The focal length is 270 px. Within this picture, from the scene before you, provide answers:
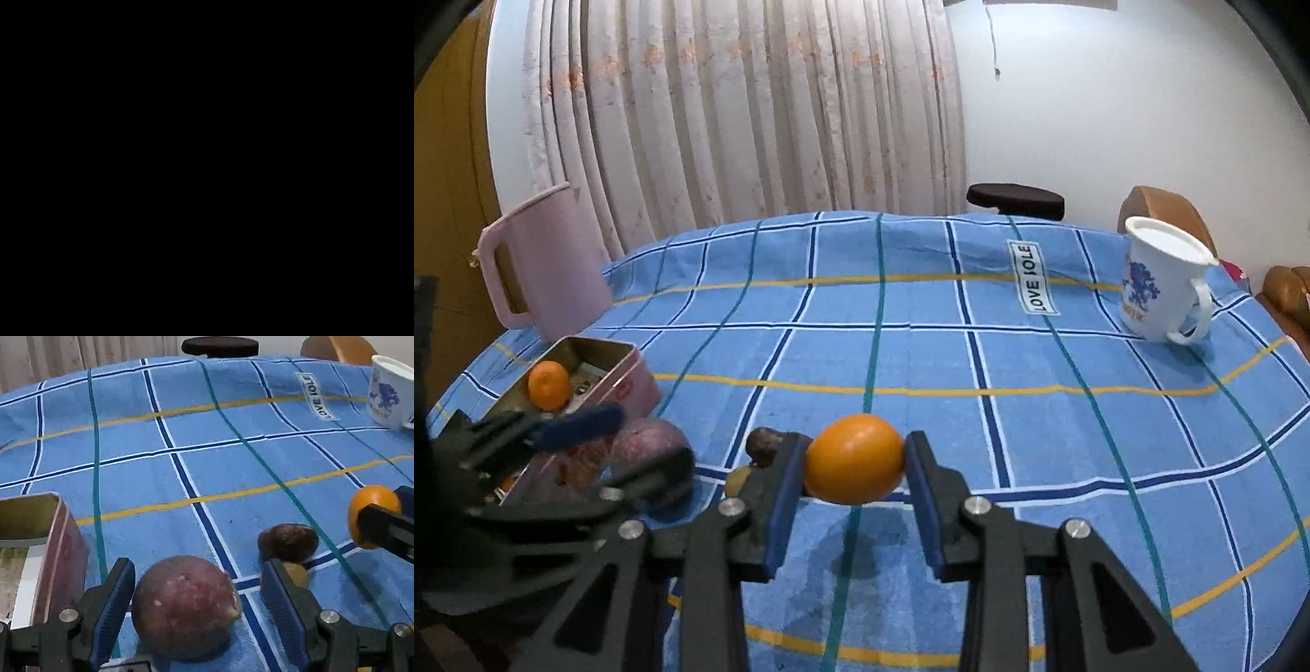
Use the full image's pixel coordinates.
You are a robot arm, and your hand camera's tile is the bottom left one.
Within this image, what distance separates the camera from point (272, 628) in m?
0.134

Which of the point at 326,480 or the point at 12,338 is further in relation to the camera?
the point at 12,338

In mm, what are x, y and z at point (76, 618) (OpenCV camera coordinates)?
(-41, 37, 72)

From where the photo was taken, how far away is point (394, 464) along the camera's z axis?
0.823 feet

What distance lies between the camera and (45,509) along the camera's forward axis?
15.3 centimetres

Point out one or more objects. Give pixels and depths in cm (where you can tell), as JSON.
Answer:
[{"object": "wrinkled dark brown fruit", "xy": [288, 541], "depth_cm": 14.4}, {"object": "large round purple-red fruit", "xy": [187, 606], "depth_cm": 9.9}, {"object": "open pink rectangular tin", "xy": [67, 538], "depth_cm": 14.0}, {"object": "small tan fruit", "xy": [296, 575]}]

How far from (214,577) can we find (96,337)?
161.6 cm

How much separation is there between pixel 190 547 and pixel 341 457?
0.193 metres

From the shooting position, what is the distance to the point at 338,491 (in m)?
0.217

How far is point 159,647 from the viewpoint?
0.102 meters

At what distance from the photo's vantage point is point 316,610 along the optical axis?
8.0 cm

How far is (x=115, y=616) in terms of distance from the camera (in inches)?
3.44

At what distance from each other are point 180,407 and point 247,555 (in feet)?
0.733

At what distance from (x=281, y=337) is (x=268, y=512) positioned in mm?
2488

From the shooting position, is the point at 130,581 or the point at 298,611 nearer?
the point at 298,611

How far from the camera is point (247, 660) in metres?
0.121

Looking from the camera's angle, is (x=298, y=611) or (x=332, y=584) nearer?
(x=298, y=611)

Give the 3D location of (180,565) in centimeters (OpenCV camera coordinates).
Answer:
(-1.1, 2.6, 11.0)
